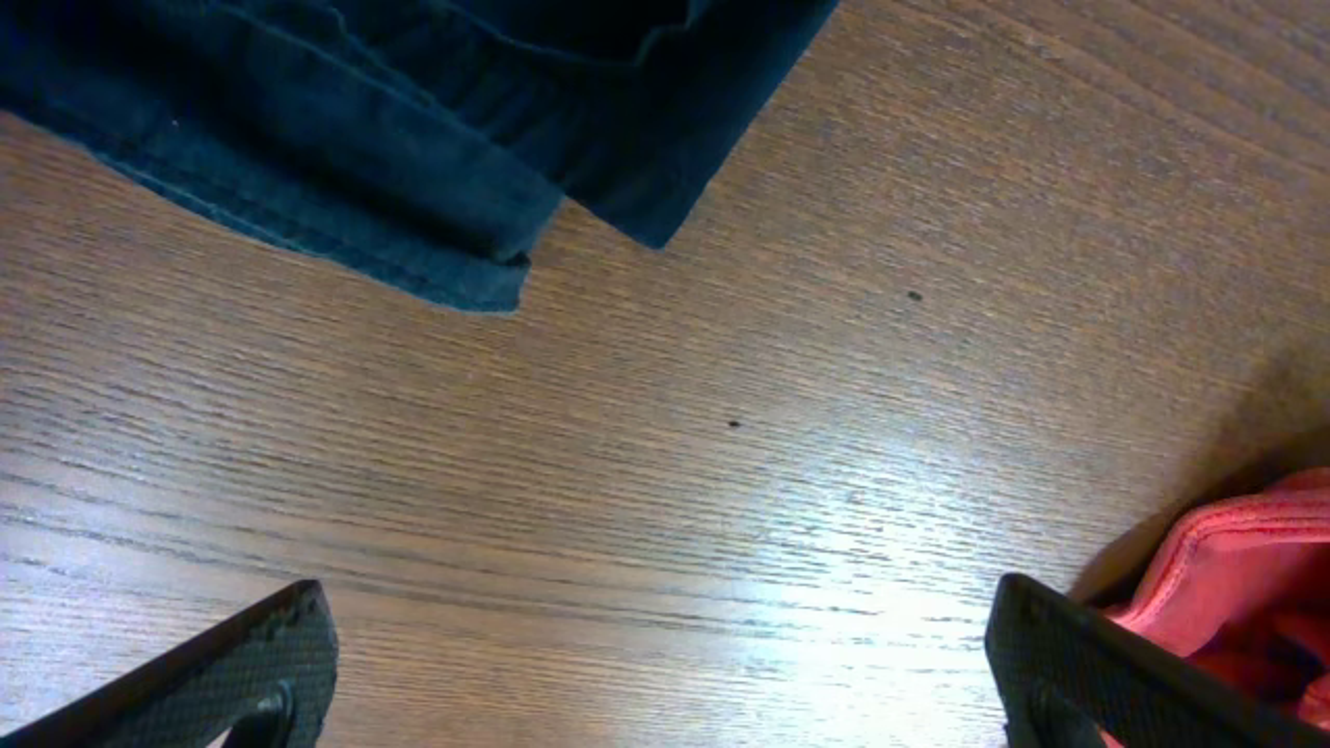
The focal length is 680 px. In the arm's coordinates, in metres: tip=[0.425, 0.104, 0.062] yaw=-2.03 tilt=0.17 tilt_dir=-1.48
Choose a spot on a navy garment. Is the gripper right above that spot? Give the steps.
Navy garment: at (381, 131)
Where the gripper would land: (621, 410)
Error right in the image ~ -0.038 m
Error up in the image ~ 0.064 m
Image right, in the arm's axes = (cos(yaw), sin(yaw)) = (cos(-2.03), sin(-2.03)) = (-0.443, -0.896)
Image up, in the arm's axes = (-sin(yaw), cos(yaw)) = (0.896, -0.443)
Move = error right * image right + error up * image up = -0.038 * (-0.443, -0.896) + 0.064 * (0.896, -0.443) = (0.074, 0.006) m
New position = tip + move = (0.425, 0.104) + (0.074, 0.006) = (0.499, 0.110) m
Length of the move = sqrt(0.074**2 + 0.006**2) = 0.074 m
Lined up (within 0.02 m)? 0.074 >= 0.02, so no
